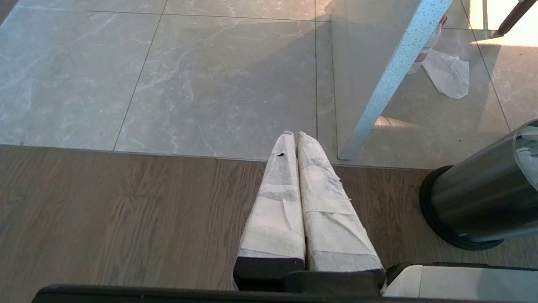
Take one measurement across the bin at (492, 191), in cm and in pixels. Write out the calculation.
Actual size ≈ 18.7 cm
Opposite edges: (473, 155), (515, 235)
Apparent size = √((515 − 473)² + (235 − 155)²) = 90 px
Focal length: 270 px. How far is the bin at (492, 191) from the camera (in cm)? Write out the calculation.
Distance from the camera = focal length × actual size / apparent size = 270 × 18.7 / 90 = 56.1 cm
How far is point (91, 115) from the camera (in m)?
0.865
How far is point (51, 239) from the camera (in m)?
0.697
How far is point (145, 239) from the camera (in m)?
0.699
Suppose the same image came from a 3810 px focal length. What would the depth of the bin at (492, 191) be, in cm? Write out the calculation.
Distance from the camera = focal length × actual size / apparent size = 3810 × 18.7 / 90 = 791.6 cm
